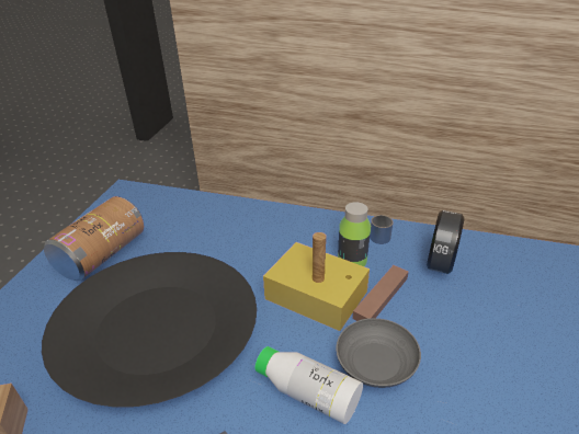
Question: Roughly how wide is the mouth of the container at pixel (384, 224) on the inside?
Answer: ~30 mm

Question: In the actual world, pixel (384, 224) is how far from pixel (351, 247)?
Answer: ~108 mm

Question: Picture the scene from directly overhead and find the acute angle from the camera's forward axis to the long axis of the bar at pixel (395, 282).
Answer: ~38 degrees

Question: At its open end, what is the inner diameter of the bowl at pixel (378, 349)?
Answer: ~92 mm

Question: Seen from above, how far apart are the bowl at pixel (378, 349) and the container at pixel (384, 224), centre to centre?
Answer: ~239 mm

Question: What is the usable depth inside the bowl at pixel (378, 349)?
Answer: ~21 mm

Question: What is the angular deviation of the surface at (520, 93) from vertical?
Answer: ~0 degrees

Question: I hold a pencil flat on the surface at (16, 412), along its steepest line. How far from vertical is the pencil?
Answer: ~0 degrees

